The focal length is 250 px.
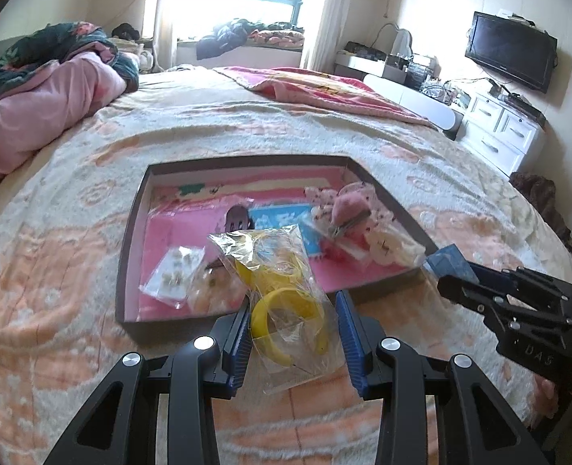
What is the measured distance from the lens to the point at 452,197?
41.1cm

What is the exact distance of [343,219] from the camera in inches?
9.17

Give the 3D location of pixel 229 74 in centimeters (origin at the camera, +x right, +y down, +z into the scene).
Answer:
(-30.2, -81.8, 107.8)

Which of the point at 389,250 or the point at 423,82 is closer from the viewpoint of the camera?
the point at 389,250

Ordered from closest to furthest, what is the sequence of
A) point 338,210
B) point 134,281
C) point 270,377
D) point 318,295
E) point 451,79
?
point 270,377 → point 318,295 → point 134,281 → point 338,210 → point 451,79

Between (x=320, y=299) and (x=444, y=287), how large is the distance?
10.1 centimetres

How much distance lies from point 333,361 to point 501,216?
56.0cm

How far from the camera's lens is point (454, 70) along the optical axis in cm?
141.6

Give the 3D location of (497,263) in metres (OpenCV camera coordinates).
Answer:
(0.332, 0.046, 0.282)

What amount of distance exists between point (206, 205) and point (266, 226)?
0.265 feet

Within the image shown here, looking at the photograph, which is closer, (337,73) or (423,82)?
(423,82)

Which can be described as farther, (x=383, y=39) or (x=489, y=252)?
(x=383, y=39)

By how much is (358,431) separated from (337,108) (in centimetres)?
82.4

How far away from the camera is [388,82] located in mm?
1787

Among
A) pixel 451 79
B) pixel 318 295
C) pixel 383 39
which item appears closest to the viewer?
pixel 318 295

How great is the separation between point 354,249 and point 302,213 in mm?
87

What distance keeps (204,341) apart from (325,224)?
18.8cm

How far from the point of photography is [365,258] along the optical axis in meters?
0.233

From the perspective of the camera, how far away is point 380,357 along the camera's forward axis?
70 mm

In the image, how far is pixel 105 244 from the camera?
0.739 feet

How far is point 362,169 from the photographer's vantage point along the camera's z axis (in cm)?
34.8

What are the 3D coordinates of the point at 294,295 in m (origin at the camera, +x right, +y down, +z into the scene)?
(0.004, 0.027, 0.105)

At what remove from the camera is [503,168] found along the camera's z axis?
1040mm
